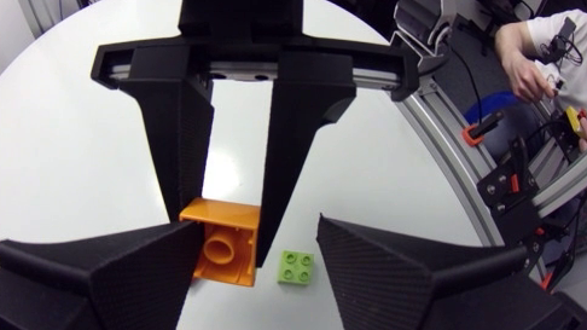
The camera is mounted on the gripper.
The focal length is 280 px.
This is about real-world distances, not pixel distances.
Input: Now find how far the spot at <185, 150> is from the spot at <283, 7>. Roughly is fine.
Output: Looks like 7 cm.
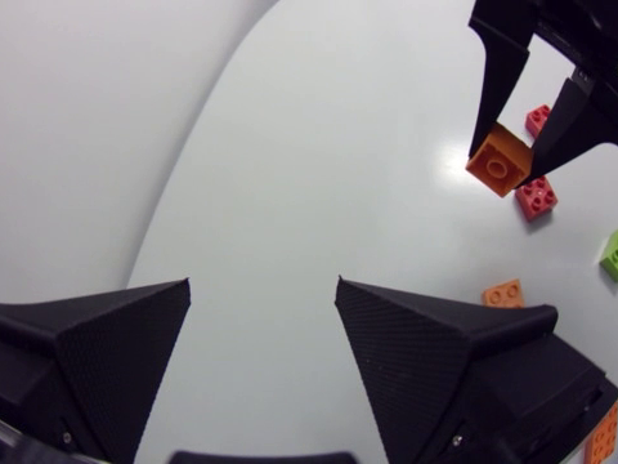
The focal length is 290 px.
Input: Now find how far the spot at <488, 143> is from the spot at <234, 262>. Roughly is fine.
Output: Looks like 29 cm.
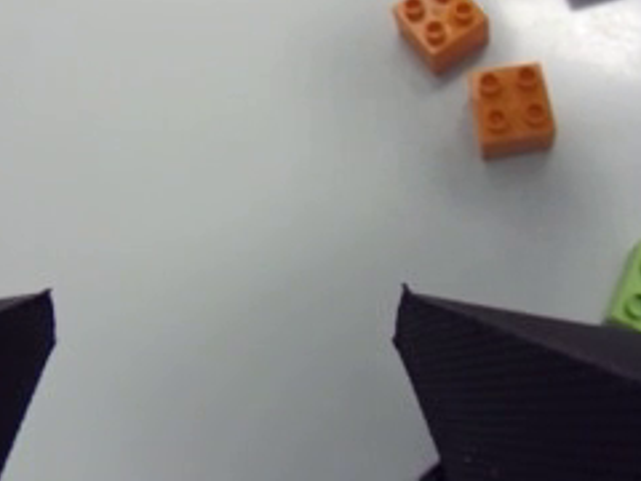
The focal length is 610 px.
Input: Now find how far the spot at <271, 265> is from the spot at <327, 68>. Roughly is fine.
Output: Looks like 10 cm.
